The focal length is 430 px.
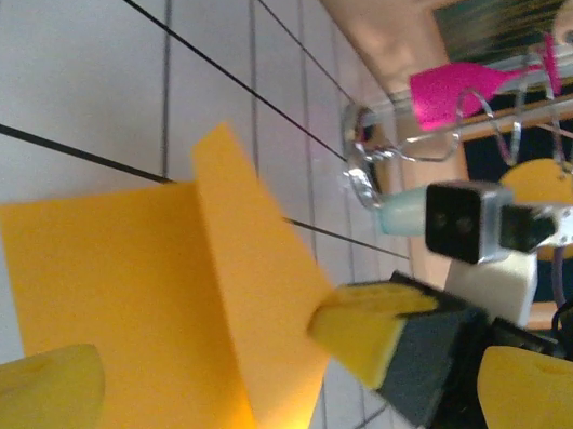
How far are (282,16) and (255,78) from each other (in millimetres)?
110

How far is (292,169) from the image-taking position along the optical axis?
0.399 meters

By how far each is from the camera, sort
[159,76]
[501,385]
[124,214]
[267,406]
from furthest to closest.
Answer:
[159,76], [124,214], [267,406], [501,385]

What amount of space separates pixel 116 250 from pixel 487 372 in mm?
174

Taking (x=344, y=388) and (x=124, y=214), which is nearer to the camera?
(x=124, y=214)

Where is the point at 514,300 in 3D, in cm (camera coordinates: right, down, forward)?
(11.7, 4.5, 22.0)

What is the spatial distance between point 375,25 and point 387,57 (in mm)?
97

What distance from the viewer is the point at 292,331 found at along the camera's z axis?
19.3 centimetres

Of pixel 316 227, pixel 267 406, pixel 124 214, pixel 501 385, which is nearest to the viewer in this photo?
pixel 501 385

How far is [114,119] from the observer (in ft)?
0.726

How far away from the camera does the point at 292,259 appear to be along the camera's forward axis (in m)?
0.187

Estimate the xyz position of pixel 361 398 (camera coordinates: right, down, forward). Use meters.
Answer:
(0.082, 0.201, 0.468)

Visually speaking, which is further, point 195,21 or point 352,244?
point 352,244

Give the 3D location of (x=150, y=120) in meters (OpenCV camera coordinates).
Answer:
(-0.078, -0.054, 0.244)

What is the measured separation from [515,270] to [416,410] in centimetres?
8.9

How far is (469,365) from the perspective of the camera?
20.6 cm

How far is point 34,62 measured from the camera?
0.186 m

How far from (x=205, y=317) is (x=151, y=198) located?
0.074 m

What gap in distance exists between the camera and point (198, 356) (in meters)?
0.239

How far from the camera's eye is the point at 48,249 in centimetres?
18.0

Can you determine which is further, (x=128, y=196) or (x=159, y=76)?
(x=159, y=76)

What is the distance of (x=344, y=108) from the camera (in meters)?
0.558

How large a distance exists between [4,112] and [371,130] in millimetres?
467
